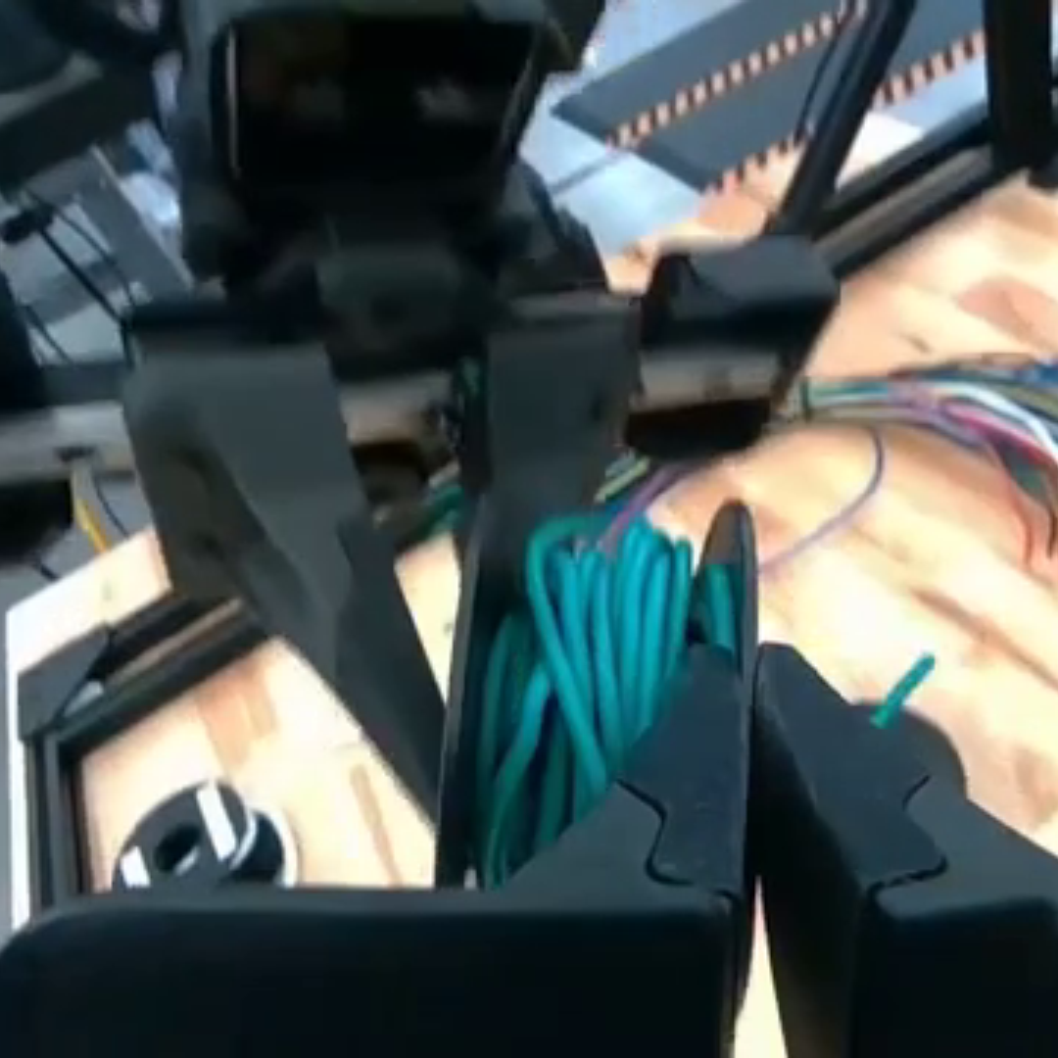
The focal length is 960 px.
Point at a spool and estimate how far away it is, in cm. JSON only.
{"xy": [213, 841], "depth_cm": 43.1}
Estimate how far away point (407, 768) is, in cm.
14.1
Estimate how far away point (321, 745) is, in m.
0.49
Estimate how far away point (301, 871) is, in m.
0.45
